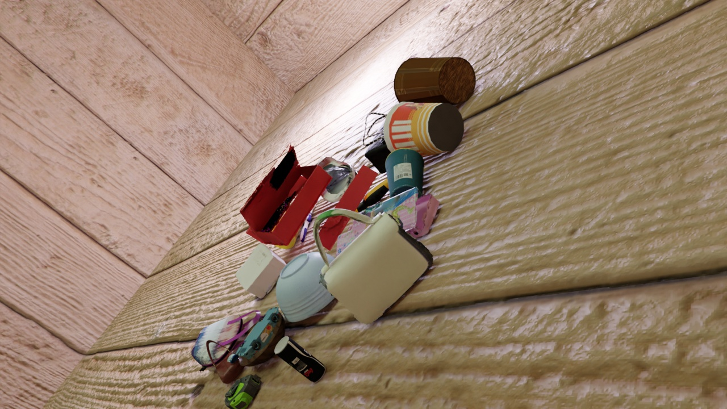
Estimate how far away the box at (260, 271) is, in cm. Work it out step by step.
Endpoints: (275, 253), (245, 290)
Physical size ~ 11.6 cm
Size in pixels = sqrt((275 - 245)**2 + (290 - 253)**2) = 48 px
Focal length ~ 520 px
Depth = focal length * physical size / size in pixels = 520 * 11.6 / 48 = 125.7 cm
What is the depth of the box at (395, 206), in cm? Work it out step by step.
Endpoints: (336, 247), (438, 202)
Physical size ~ 20.4 cm
Size in pixels = sqrt((438 - 336)**2 + (247 - 202)**2) = 111 px
Depth = focal length * physical size / size in pixels = 520 * 20.4 / 111 = 95.6 cm
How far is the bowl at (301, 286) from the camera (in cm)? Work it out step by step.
Endpoints: (296, 256), (312, 316)
Physical size ~ 11.7 cm
Size in pixels = sqrt((312 - 296)**2 + (316 - 256)**2) = 62 px
Depth = focal length * physical size / size in pixels = 520 * 11.7 / 62 = 98.1 cm
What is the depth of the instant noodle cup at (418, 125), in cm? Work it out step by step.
Endpoints: (383, 128), (463, 129)
Physical size ~ 16.3 cm
Size in pixels = sqrt((463 - 383)**2 + (129 - 128)**2) = 80 px
Depth = focal length * physical size / size in pixels = 520 * 16.3 / 80 = 106.0 cm
